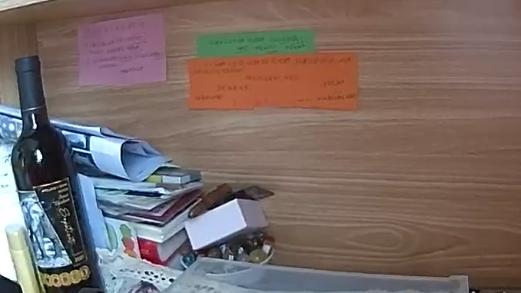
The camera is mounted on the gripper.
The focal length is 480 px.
In comparison with the wine bottle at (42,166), is the orange note positioned left or right in the photo?
=> Right
Fingers open to 8 cm. Is the orange note narrow enough for them?
=> Yes
If someone slid the orange note over to the wine bottle, would it travel up or down in the frame?
=> Down
